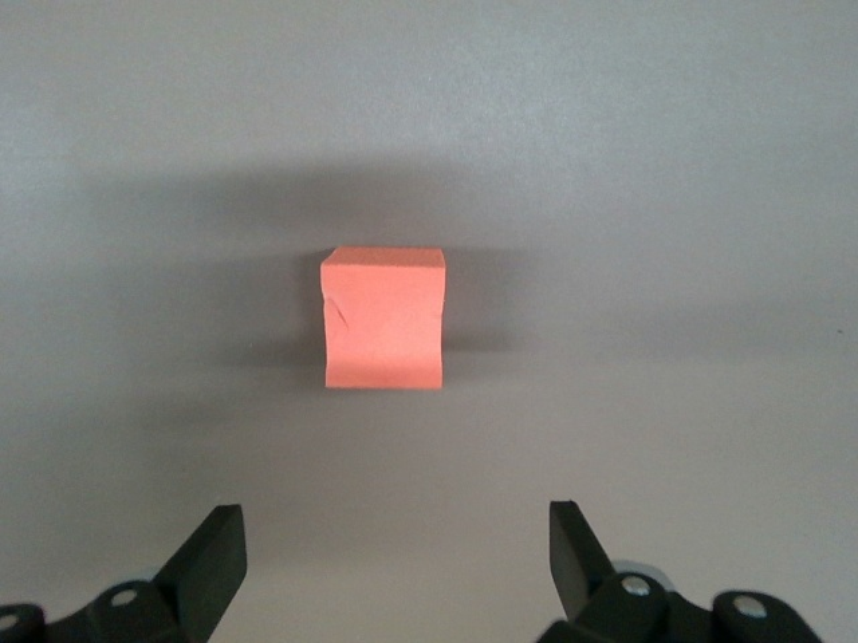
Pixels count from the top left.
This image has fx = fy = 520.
- Next target the orange block: what gripper-frame move gets the fingertips there?
- Left 1 cm; up 5 cm; forward 11 cm
